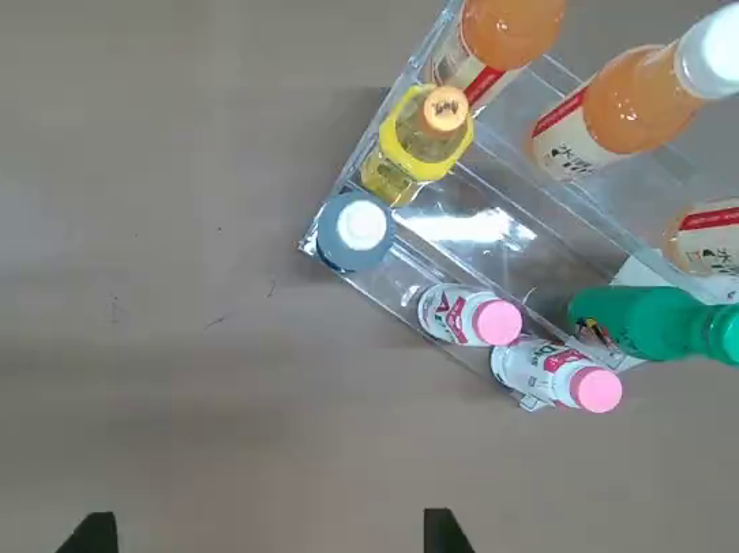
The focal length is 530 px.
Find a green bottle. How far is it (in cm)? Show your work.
Position in the image: (655, 323)
Endpoints: (652, 360), (656, 288)
Apparent span = √((656 − 652)² + (360 − 288)²) = 72 px
Actual span ≈ 6.0 cm
Depth = focal length × actual span / apparent span = 530 × 6.0 / 72 = 44.2 cm
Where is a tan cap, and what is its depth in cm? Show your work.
Position in the image: (446, 105)
Endpoints: (424, 99), (465, 119)
Apparent span = √((465 − 424)² + (119 − 99)²) = 46 px
Actual span ≈ 2.8 cm
Depth = focal length × actual span / apparent span = 530 × 2.8 / 46 = 32.3 cm
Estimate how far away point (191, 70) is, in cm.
63.2
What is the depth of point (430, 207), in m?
0.576
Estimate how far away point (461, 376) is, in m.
0.665
